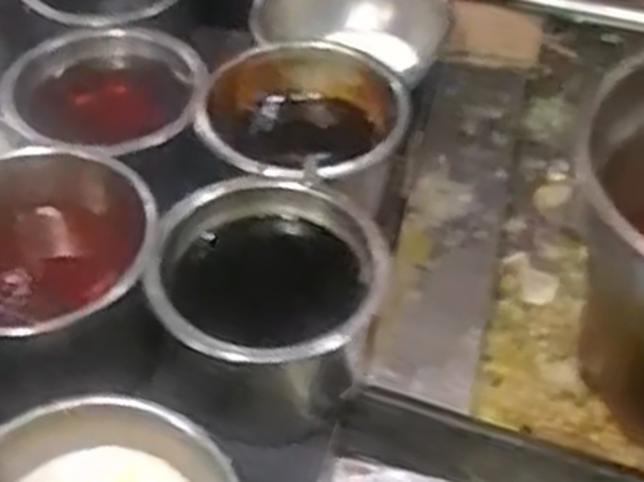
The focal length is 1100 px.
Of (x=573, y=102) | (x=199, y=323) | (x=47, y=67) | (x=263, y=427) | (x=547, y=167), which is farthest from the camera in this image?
(x=573, y=102)

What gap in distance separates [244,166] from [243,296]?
0.120 metres

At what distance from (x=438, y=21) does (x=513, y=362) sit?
1.282 ft

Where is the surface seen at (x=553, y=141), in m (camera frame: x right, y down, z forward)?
(0.216, -0.094, 1.060)

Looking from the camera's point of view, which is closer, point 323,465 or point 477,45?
point 323,465

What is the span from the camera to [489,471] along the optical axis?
28.53 inches

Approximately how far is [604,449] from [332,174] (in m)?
0.263

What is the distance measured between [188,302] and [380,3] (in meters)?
0.458

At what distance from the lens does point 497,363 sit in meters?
0.809

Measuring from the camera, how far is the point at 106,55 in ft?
3.012

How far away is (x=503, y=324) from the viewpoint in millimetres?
857

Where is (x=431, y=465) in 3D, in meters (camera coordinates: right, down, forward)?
(0.071, 0.147, 0.728)

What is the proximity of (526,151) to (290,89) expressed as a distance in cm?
24.2

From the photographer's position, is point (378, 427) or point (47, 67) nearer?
point (378, 427)

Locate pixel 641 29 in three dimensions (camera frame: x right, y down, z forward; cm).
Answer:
(29.7, -19.7, 106.1)

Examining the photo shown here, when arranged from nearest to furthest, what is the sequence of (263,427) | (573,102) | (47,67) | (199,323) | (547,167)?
1. (199,323)
2. (263,427)
3. (47,67)
4. (547,167)
5. (573,102)

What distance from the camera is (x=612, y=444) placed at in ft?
2.509

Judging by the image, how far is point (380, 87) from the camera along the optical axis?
0.877 meters

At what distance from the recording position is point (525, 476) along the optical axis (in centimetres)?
72.1

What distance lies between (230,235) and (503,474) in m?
0.249

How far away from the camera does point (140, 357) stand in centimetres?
86.3

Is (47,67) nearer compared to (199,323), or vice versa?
(199,323)

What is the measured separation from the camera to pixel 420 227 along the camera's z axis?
89.9 cm
